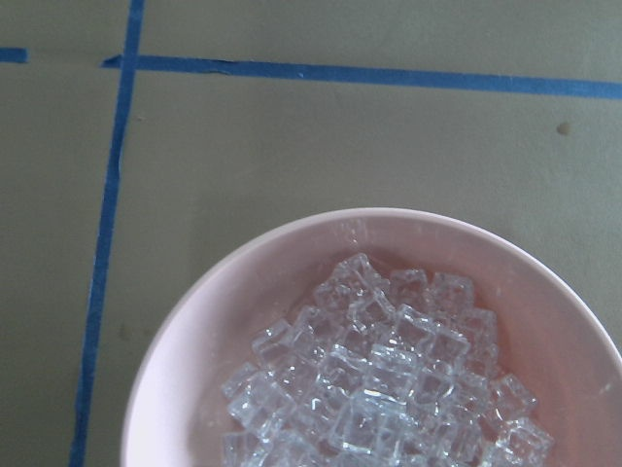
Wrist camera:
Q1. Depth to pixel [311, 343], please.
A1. About 0.23 m.

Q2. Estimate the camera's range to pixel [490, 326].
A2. About 0.23 m.

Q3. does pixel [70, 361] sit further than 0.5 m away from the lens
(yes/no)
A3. No.

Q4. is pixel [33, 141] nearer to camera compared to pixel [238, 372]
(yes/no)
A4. No.

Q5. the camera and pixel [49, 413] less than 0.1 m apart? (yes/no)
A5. No.

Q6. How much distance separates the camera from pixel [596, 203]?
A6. About 0.27 m.

